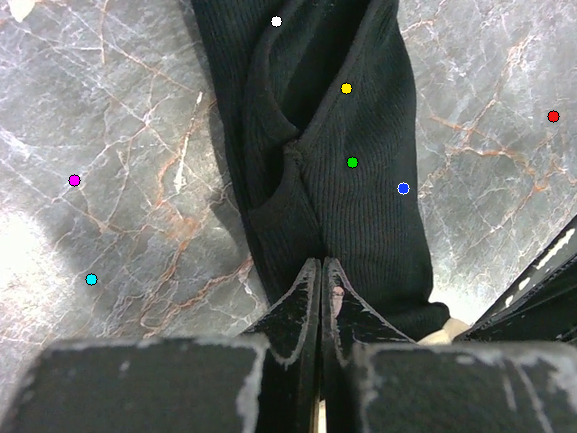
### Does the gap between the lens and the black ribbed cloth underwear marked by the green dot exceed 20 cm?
Nope.

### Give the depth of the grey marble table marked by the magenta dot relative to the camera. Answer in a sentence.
The grey marble table marked by the magenta dot sits about 12 cm away.

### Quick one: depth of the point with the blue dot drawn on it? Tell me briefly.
Close to 16 cm.

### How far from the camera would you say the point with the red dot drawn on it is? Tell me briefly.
Estimated at 22 cm.

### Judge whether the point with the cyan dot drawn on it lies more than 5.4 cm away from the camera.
Yep.

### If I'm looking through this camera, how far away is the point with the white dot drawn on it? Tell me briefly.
Estimated at 13 cm.

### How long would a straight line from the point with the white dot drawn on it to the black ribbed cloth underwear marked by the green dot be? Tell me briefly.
6 cm

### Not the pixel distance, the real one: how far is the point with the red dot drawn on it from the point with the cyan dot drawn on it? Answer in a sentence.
It's about 25 cm.

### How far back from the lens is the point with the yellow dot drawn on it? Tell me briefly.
Around 14 cm.

